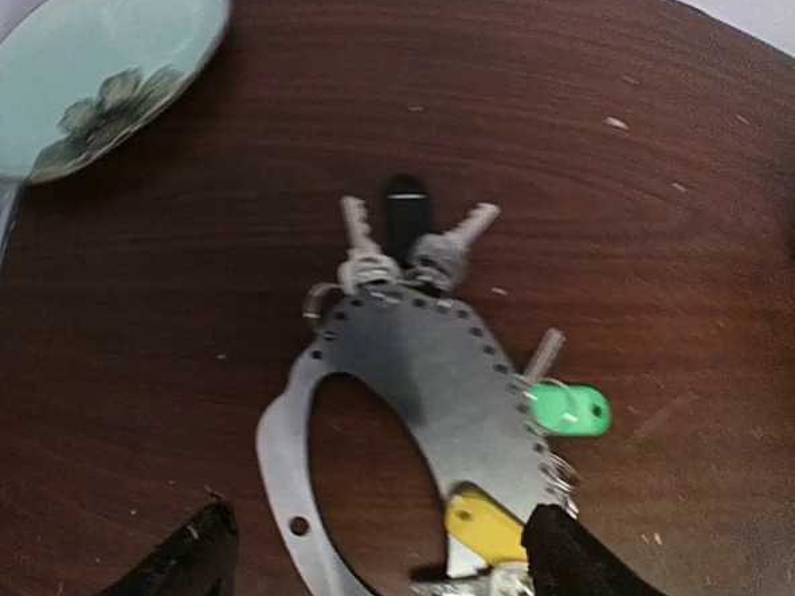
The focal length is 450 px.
Would choosing the silver key at (438, 255) be an error if the request was for whichever of the silver key at (438, 255) and the green tag at (572, 410) is further left in the image?
no
Suppose the silver key at (438, 255) is centered in the frame; which way should the camera turn to center the green tag at (572, 410) instead, left or right?
right
Tearing strips off a print of this image starting at its top, which of the yellow-tagged key at (480, 524) or the silver key at (438, 255) is torn away first?
the silver key
